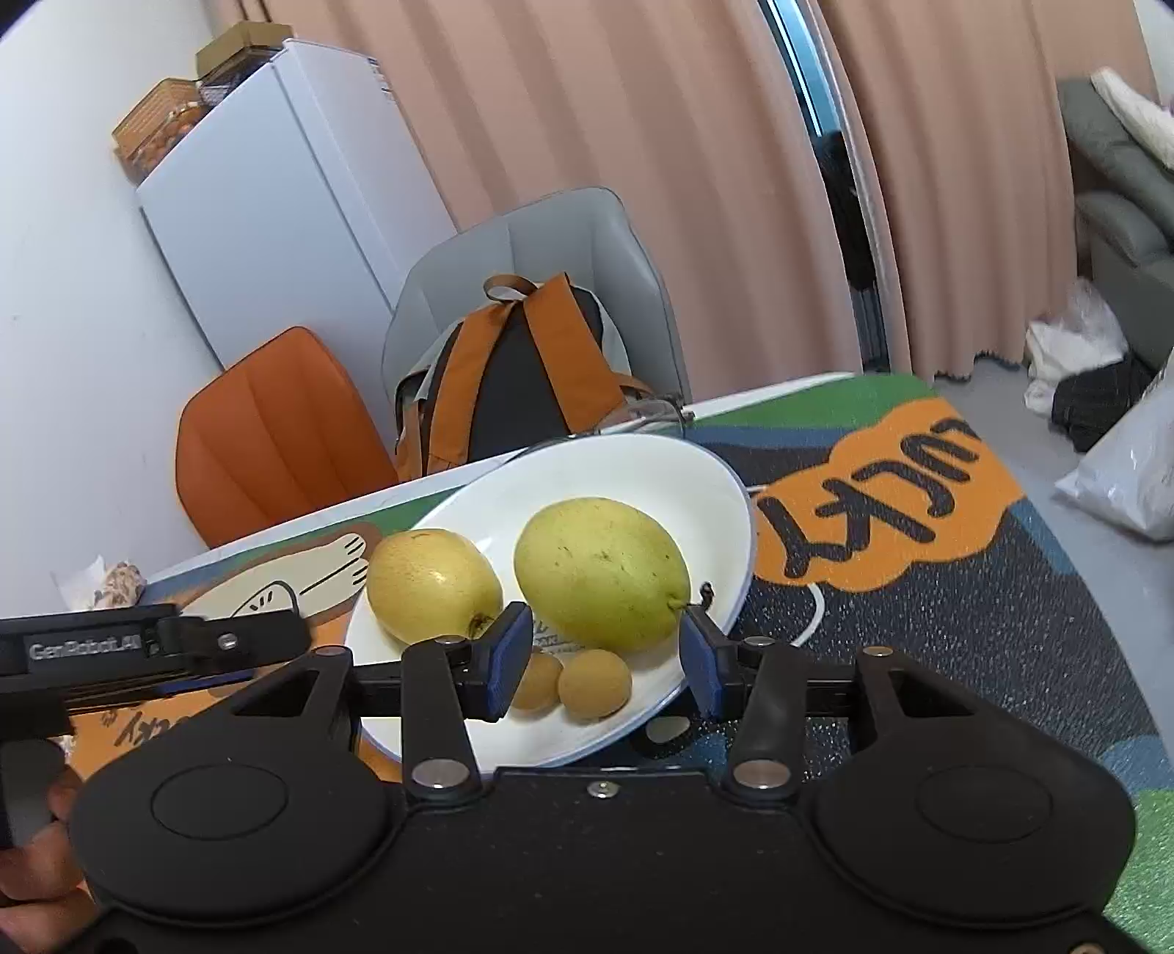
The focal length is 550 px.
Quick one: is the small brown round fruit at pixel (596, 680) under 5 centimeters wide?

Yep.

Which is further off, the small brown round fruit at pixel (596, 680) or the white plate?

The white plate.

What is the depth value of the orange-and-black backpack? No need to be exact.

65 centimeters.

